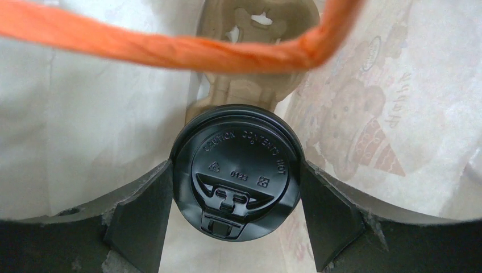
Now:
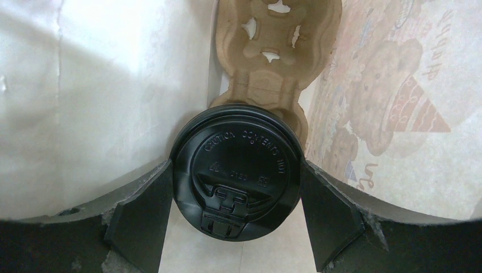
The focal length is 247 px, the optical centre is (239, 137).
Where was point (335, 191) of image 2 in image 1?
on the gripper
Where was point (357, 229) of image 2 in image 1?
on the gripper
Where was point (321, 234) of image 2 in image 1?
on the gripper
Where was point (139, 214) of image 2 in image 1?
on the gripper
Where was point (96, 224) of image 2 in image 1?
on the gripper
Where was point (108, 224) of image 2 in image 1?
on the gripper
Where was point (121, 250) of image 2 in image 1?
on the gripper
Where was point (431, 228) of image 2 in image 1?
on the gripper
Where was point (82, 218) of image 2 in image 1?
on the gripper
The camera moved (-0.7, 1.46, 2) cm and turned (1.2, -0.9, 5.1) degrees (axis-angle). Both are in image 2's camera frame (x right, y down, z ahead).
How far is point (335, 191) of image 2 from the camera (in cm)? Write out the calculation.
Same point in image 1: it moves with the camera, so can't triangulate
Depth ≈ 9.4 cm
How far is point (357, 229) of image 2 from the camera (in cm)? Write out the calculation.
Same point in image 1: it moves with the camera, so can't triangulate
Depth ≈ 7.5 cm
